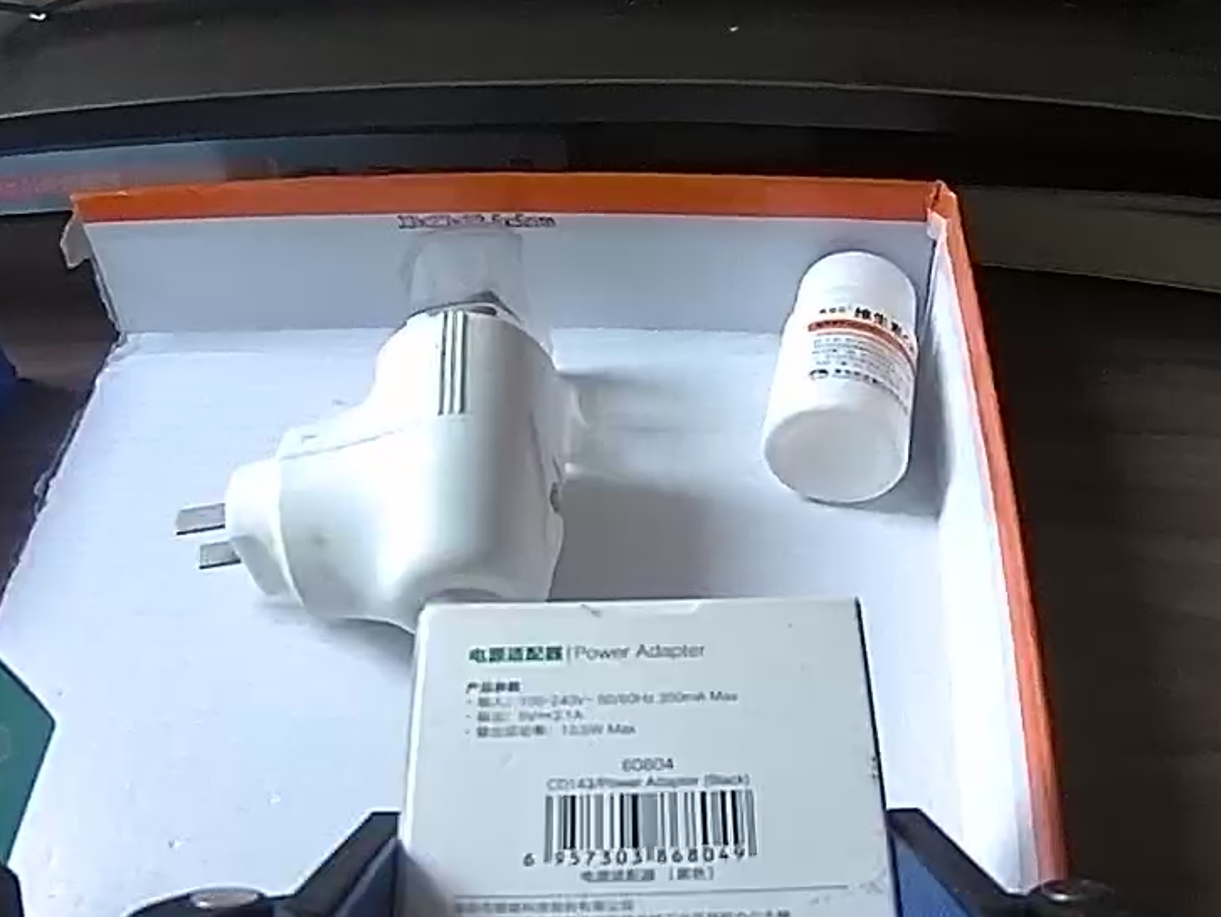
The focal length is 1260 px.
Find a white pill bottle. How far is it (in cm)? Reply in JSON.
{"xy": [831, 426], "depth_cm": 26.8}
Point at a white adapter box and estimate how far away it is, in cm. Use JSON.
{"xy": [644, 897], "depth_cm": 12.4}
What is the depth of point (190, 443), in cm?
30.7
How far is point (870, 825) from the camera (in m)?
0.129
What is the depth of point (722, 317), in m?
0.317
